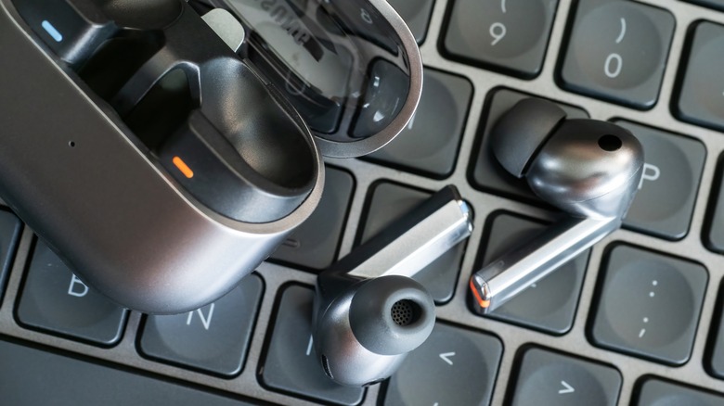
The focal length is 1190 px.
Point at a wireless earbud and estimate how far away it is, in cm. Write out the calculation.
Pixel: (564, 183)
Endpoints: (492, 310), (590, 120)
Span in the image = √((590 − 492)² + (310 − 120)²) = 214 px
Real span ≈ 3.2 cm
Distance = focal length × real span / span in the image = 1190 × 3.2 / 214 = 17.8 cm
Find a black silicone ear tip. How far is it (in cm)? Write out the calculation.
Pixel: (392, 315)
Endpoints: (349, 319), (433, 310)
Span in the image = √((433 − 349)² + (319 − 310)²) = 84 px
Real span ≈ 1.2 cm
Distance = focal length × real span / span in the image = 1190 × 1.2 / 84 = 17.0 cm
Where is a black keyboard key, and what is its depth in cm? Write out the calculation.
Pixel: (207, 332)
Endpoints: (148, 356), (258, 308)
Span in the image = √((258 − 148)² + (356 − 308)²) = 120 px
Real span ≈ 1.8 cm
Distance = focal length × real span / span in the image = 1190 × 1.8 / 120 = 17.9 cm
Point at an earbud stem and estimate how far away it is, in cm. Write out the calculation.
Pixel: (536, 260)
Endpoints: (473, 297), (618, 217)
Span in the image = √((618 − 473)² + (297 − 217)²) = 166 px
Real span ≈ 2.5 cm
Distance = focal length × real span / span in the image = 1190 × 2.5 / 166 = 17.9 cm
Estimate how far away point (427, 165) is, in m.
0.183
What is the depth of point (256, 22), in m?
0.175
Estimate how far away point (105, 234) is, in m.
0.158
